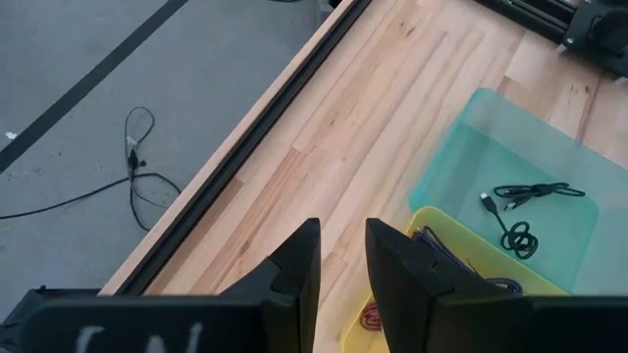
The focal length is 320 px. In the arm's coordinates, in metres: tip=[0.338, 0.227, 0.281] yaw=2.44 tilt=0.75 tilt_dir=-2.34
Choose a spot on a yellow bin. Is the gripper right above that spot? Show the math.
Yellow bin: pixel (494, 264)
Where the gripper would land: (311, 290)
Offset right in the image ~ 0.209 m
Offset up in the image ~ 0.026 m
Image right, in the arm's axes = (cos(yaw), sin(yaw)) = (cos(2.44), sin(2.44)) = (-0.764, 0.645)
Image up, in the arm's axes = (-sin(yaw), cos(yaw)) = (-0.645, -0.764)
Move = offset right * image right + offset up * image up = 0.209 * (-0.764, 0.645) + 0.026 * (-0.645, -0.764) = (-0.176, 0.115) m
Target = tip + move = (0.338, 0.227) + (-0.176, 0.115) = (0.162, 0.342) m
Distance to move = sqrt((-0.176)**2 + 0.115**2) = 0.210 m
Lined up (within 0.02 m)? 0.210 >= 0.02, so no
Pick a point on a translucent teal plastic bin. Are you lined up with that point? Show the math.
Translucent teal plastic bin: pixel (502, 148)
Where the gripper would land: (311, 290)
Offset right in the image ~ 0.280 m
Offset up in the image ~ 0.196 m
Image right, in the arm's axes = (cos(yaw), sin(yaw)) = (cos(2.44), sin(2.44)) = (-0.764, 0.645)
Image up, in the arm's axes = (-sin(yaw), cos(yaw)) = (-0.645, -0.764)
Move = offset right * image right + offset up * image up = 0.280 * (-0.764, 0.645) + 0.196 * (-0.645, -0.764) = (-0.340, 0.031) m
Target = tip + move = (0.338, 0.227) + (-0.340, 0.031) = (-0.002, 0.258) m
Distance to move = sqrt((-0.340)**2 + 0.031**2) = 0.341 m
Lined up (within 0.02 m)? 0.341 >= 0.02, so no
